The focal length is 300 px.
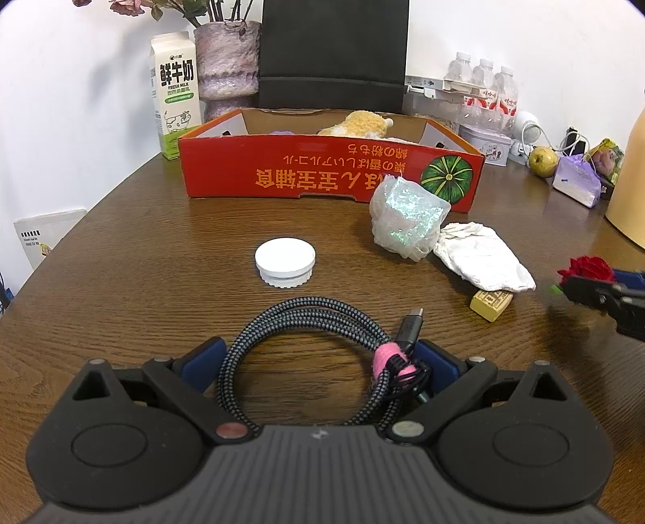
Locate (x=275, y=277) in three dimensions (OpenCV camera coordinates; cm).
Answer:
(-2.9, 0.5, 19.3)

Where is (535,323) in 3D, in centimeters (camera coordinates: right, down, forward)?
(15.5, 3.9, 17.4)

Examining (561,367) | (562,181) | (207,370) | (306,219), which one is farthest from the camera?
(562,181)

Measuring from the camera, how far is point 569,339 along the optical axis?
0.525 ft

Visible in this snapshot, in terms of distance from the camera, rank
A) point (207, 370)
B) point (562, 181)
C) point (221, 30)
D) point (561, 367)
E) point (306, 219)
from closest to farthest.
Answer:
point (207, 370)
point (561, 367)
point (306, 219)
point (221, 30)
point (562, 181)

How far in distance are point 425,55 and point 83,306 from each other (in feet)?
2.305

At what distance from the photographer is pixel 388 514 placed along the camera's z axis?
0.036m

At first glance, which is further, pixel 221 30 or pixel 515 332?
pixel 221 30

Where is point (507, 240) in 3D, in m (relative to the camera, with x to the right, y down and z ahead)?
(0.190, -0.029, 0.264)

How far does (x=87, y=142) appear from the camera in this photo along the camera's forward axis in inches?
21.41

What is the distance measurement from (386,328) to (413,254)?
6.5cm

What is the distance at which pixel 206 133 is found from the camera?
0.328 m

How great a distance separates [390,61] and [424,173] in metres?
0.289

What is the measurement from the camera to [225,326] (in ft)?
0.561

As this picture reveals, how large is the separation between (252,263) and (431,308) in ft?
0.430

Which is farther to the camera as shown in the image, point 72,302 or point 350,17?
point 350,17

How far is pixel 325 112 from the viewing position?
44.4 centimetres

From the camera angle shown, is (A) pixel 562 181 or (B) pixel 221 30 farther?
(A) pixel 562 181

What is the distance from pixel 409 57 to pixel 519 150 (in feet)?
1.093

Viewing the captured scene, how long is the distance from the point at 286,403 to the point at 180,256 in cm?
15.4

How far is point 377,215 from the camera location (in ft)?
0.681

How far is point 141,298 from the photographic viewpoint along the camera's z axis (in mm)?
186

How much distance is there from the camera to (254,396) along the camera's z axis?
0.443ft
